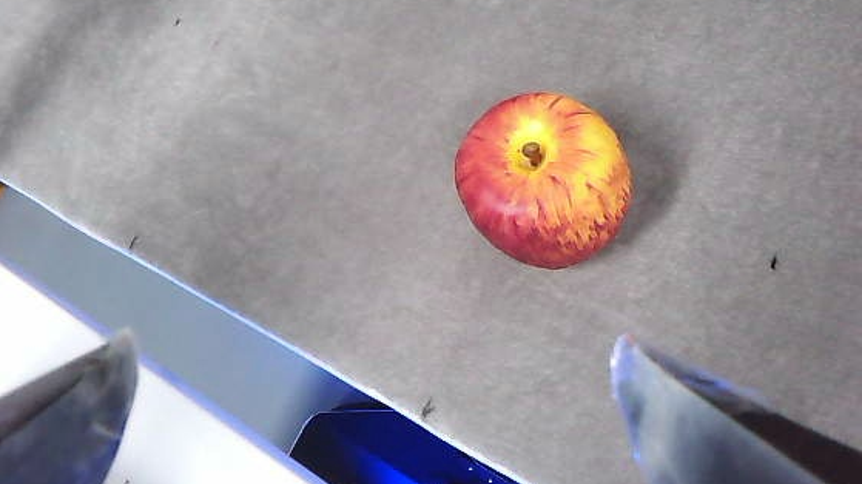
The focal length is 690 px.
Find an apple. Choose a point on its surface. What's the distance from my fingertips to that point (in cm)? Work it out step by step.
Where the fingertips would meet: pixel (380, 355), depth ≈ 13.4 cm
Apple: pixel (542, 165), depth ≈ 27.8 cm
Forward = object depth - fingertip depth = 27.8 - 13.4 = 14.4 cm
Right of the fingertips ≈ 6.4 cm
Down from the fingertips ≈ -4.8 cm
Total distance = √(forward² + right² + down²) = √(14.4² + 6.4² + (-4.8)²) = 16.5 cm
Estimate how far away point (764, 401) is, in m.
0.276
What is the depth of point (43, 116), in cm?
50.8
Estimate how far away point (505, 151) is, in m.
0.287
